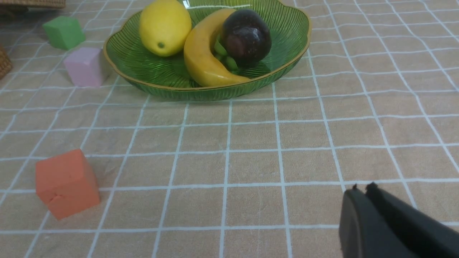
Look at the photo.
Before the grasp: does the round dark purple fruit fit within a 3 inches grip aperture? (yes/no)
Yes
Find the distance between the banana and the camera. Use a full sentence.
The photo places the banana at a depth of 14.0 inches.
What's the depth to the yellow lemon? Use a full sentence.
The photo places the yellow lemon at a depth of 15.1 inches.
